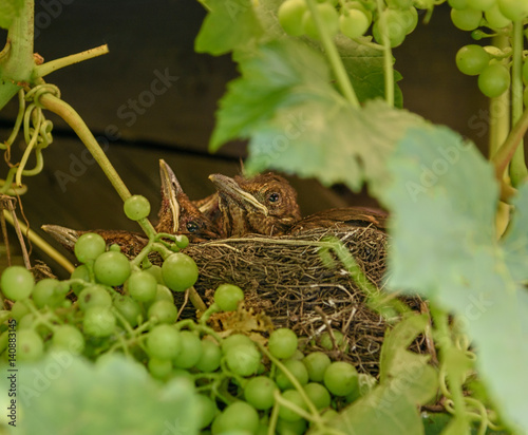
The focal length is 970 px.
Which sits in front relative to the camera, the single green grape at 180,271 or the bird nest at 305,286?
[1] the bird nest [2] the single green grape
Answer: 2
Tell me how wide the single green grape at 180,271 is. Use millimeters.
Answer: 16 mm
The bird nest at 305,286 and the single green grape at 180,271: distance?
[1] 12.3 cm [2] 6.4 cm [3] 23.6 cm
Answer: 1
